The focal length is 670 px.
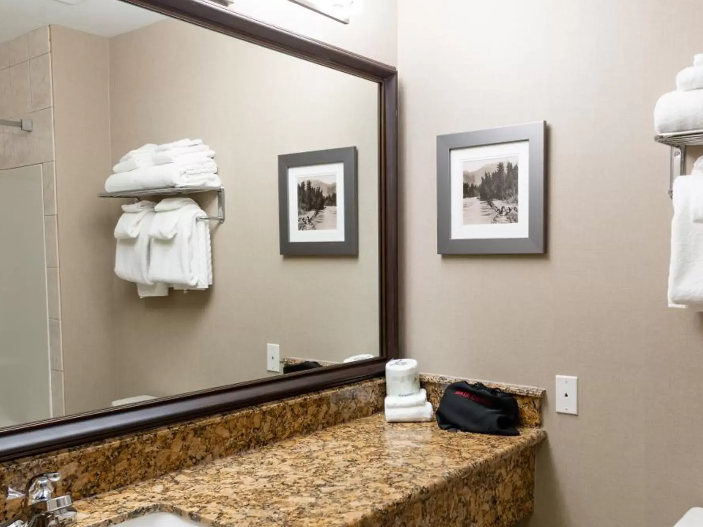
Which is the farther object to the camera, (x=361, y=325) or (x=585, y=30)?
(x=361, y=325)

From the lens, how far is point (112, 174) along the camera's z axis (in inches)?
63.7

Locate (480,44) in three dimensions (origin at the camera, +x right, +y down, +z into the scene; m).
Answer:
(0.41, -0.68, 2.12)

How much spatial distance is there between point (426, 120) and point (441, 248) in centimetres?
44

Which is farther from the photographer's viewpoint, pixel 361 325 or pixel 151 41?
pixel 361 325

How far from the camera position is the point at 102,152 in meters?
1.60

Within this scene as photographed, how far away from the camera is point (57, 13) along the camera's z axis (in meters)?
1.53

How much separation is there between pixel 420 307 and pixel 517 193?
533 millimetres

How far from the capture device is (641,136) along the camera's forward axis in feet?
5.80

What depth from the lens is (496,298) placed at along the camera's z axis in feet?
6.84

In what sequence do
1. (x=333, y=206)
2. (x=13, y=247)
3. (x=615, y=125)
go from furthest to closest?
(x=333, y=206) → (x=615, y=125) → (x=13, y=247)

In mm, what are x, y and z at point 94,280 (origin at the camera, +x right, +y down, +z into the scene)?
(-570, 42, 1584)

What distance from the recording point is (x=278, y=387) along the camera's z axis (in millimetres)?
1949

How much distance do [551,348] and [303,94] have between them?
1.06 meters

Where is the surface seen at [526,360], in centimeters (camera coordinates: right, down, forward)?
(54, 30, 201)

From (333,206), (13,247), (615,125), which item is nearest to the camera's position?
(13,247)

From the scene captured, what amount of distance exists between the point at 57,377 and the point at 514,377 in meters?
1.26

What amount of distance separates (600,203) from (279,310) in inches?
38.3

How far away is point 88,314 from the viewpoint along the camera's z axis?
1580mm

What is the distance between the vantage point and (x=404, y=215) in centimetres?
233

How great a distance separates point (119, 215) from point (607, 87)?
131cm

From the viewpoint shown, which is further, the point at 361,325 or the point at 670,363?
the point at 361,325

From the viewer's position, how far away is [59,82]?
153 centimetres
